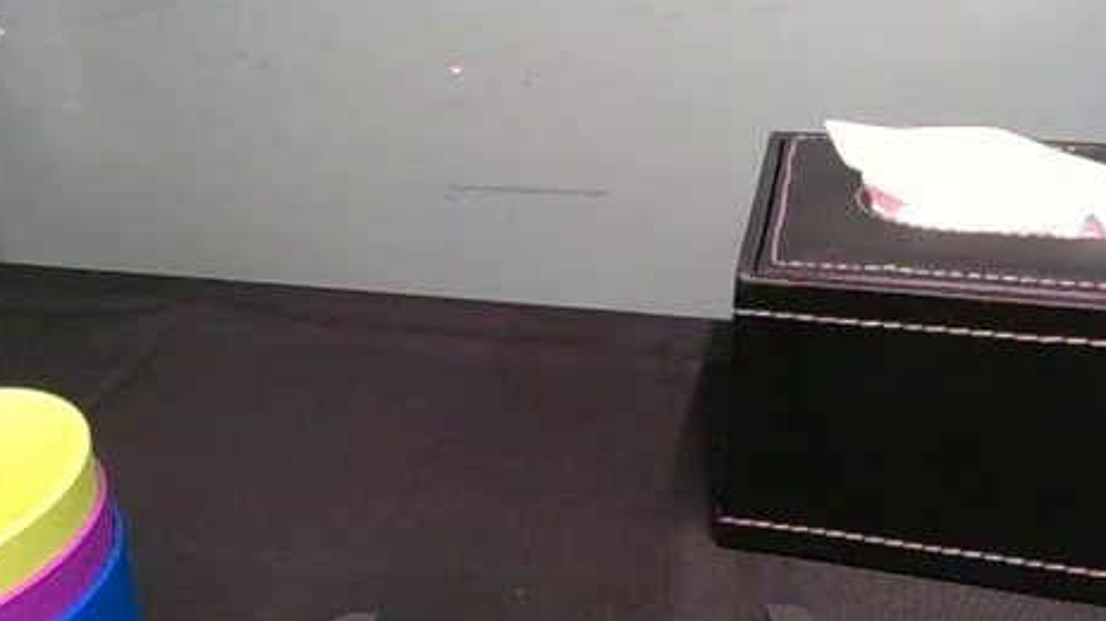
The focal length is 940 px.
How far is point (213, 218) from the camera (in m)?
0.803
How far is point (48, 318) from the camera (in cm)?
46.4
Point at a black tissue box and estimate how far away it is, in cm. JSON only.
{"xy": [1030, 414], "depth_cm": 24.4}
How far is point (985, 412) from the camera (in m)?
0.247
